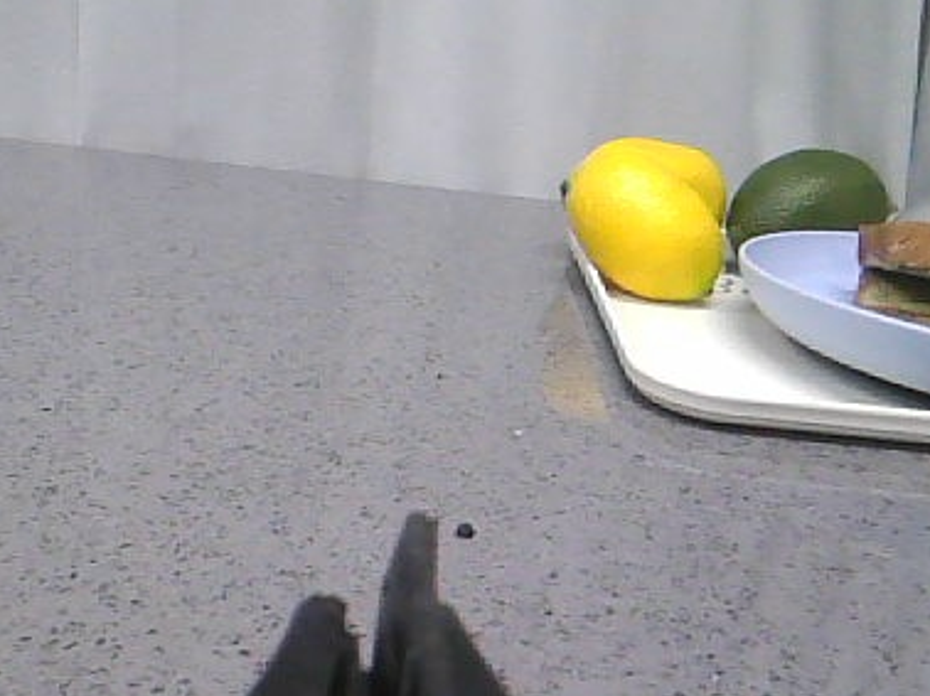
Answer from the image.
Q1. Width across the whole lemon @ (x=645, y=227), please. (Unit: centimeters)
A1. I'd put it at 5.5 centimeters.

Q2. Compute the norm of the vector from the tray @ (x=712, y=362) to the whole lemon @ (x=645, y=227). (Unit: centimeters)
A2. Roughly 8.5 centimeters.

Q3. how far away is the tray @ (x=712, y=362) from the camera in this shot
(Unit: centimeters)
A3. It's roughly 49.3 centimeters from the lens.

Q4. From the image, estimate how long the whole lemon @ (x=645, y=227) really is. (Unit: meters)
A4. Looks like 0.087 meters.

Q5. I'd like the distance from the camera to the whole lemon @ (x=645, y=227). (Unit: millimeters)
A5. Close to 547 millimeters.

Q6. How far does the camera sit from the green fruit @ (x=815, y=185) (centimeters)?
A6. The green fruit @ (x=815, y=185) sits about 60.3 centimeters away.

